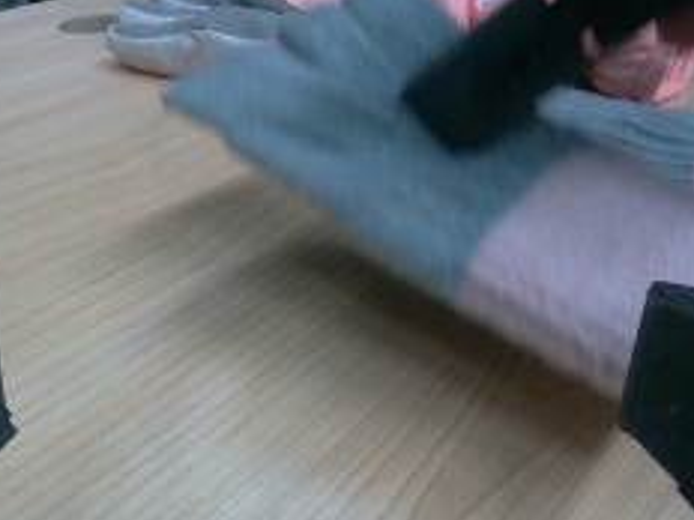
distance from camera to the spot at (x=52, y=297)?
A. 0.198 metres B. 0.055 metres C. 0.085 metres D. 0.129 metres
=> A.
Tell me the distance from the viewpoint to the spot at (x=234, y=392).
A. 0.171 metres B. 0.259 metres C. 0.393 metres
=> A.
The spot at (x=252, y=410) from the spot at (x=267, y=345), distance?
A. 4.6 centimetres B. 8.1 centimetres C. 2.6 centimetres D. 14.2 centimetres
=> C.
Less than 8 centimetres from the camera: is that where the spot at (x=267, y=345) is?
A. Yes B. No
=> B.
